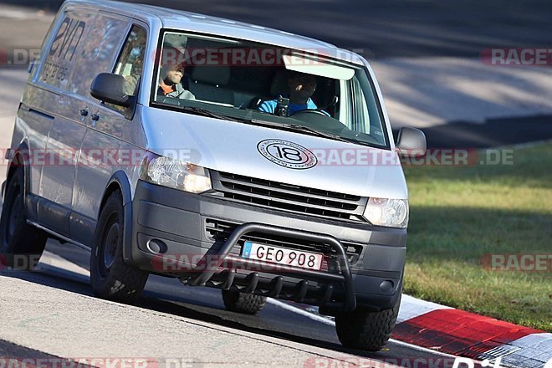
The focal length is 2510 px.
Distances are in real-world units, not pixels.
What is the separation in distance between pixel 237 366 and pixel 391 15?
48.6m

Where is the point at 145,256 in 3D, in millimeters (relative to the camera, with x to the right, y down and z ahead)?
(-827, 457, 15855)

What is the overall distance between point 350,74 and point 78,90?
209 centimetres

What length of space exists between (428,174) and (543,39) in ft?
75.0

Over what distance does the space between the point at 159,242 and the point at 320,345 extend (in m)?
2.14

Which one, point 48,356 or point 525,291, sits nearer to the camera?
point 48,356

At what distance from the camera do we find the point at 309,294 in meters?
16.3

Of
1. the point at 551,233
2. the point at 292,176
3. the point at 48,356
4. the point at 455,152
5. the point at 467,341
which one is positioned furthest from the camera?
the point at 455,152

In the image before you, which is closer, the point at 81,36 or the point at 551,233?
the point at 81,36

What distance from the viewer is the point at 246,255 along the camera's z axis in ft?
51.8

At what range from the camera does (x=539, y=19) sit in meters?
64.1

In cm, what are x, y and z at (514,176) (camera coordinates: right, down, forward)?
(346, -12, 3637)

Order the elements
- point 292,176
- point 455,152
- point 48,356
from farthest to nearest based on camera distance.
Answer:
1. point 455,152
2. point 292,176
3. point 48,356

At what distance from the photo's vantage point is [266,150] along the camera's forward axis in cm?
1625

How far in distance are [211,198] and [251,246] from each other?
1.32 feet

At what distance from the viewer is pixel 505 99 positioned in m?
47.7

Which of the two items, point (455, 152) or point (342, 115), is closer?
point (342, 115)

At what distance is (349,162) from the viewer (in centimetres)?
1694

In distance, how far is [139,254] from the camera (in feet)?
52.1

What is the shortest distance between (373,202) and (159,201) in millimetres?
1564

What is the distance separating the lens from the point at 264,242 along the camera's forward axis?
15.9 meters

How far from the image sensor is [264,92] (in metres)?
18.2

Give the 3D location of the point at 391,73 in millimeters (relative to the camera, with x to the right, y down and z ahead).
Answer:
(2231, -2135, 48358)
